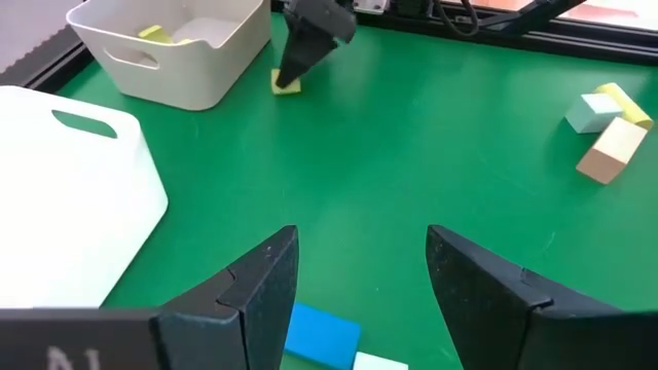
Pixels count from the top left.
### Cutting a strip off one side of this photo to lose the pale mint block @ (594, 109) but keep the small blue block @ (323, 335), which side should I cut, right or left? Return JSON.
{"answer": "right"}

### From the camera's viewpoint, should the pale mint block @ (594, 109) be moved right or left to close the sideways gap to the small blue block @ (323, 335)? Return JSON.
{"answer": "left"}

